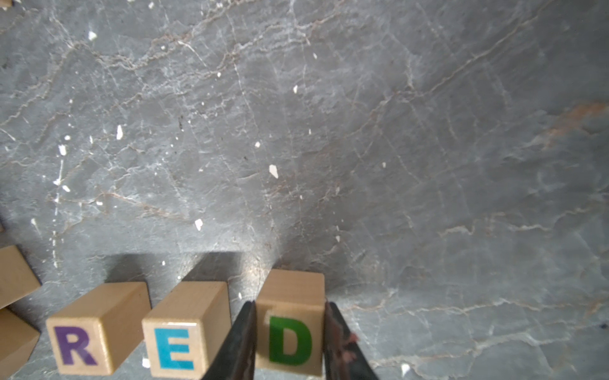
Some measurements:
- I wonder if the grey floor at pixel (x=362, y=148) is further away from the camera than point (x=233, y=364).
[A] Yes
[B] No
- [A] Yes
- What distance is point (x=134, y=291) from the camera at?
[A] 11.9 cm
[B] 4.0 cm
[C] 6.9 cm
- [A] 11.9 cm
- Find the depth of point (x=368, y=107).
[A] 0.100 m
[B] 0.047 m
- [A] 0.100 m
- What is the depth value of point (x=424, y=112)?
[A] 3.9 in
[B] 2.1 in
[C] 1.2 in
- [A] 3.9 in
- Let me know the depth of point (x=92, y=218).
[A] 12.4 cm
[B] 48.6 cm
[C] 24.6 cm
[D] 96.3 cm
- [A] 12.4 cm
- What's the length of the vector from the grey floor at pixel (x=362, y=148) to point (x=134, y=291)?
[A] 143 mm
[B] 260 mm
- [A] 143 mm
